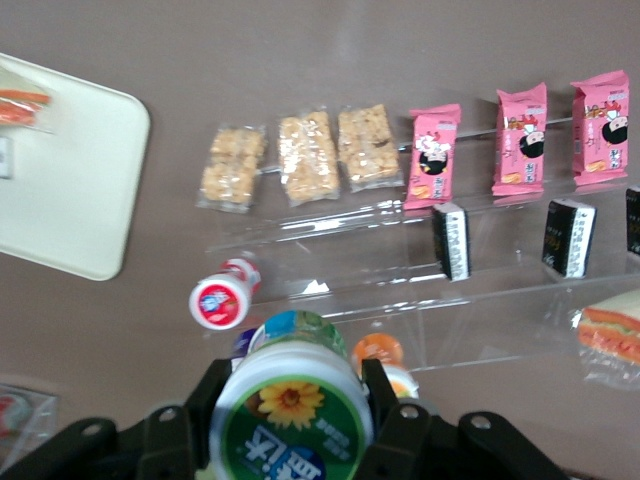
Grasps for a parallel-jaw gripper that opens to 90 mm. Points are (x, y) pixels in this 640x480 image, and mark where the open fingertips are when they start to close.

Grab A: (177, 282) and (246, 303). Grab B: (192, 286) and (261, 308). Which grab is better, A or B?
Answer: B

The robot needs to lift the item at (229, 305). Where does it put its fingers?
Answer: [[197, 272], [255, 316]]

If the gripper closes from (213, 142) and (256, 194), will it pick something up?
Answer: No

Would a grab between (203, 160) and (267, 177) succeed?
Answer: Yes

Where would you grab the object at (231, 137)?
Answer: [[203, 161], [267, 175]]

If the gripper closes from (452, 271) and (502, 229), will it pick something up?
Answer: No

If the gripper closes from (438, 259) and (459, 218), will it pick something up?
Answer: No

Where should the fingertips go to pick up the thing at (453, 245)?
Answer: [[426, 242], [471, 235]]

